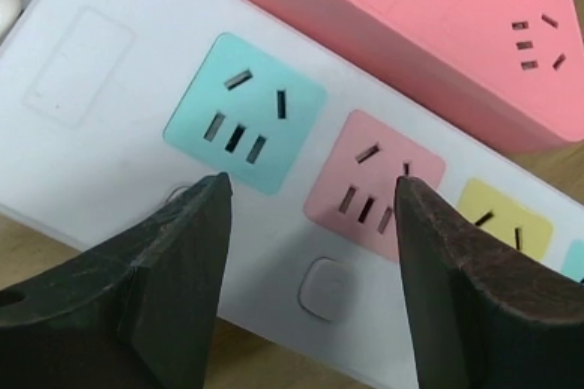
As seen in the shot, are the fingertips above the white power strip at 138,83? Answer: no
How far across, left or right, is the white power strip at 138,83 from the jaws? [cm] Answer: 4.2 centimetres left
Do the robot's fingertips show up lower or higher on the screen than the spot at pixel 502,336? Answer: higher
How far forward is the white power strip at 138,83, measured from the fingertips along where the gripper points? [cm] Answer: 1.6 centimetres
